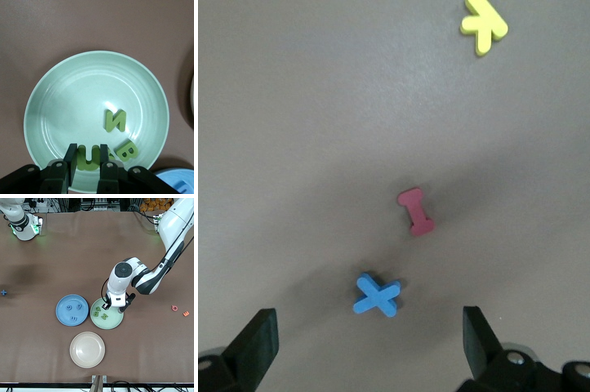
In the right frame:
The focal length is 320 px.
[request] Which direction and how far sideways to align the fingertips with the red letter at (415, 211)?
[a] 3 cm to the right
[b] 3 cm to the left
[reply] a
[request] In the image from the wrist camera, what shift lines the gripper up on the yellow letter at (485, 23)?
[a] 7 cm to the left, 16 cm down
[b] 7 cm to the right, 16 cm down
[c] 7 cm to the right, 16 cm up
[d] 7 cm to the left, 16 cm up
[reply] c
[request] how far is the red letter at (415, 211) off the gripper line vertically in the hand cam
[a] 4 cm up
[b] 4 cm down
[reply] a
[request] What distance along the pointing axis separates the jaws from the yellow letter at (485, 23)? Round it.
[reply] 5 cm
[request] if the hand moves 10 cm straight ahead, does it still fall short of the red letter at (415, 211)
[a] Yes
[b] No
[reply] b
